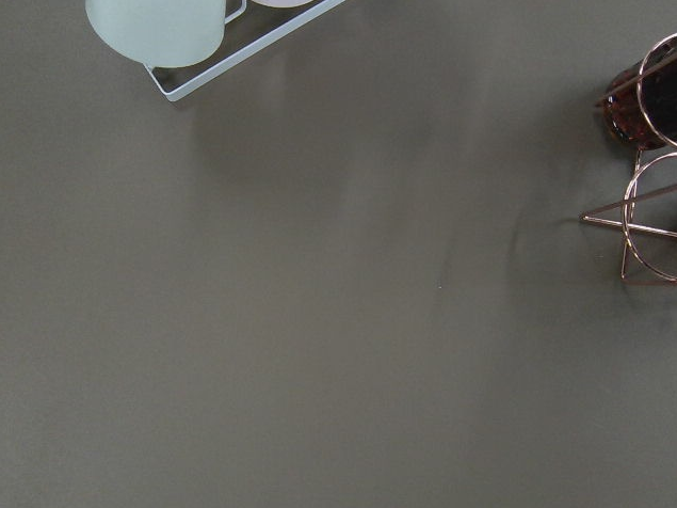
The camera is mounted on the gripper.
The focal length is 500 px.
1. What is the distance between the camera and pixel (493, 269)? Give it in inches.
14.7
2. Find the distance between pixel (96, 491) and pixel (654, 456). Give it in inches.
16.3
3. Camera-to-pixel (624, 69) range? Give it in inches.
15.0
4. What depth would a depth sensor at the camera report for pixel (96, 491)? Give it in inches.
13.8
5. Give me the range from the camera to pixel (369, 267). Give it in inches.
14.5
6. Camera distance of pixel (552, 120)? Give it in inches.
14.9
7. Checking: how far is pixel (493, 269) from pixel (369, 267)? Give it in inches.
3.7
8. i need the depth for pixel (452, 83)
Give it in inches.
14.8
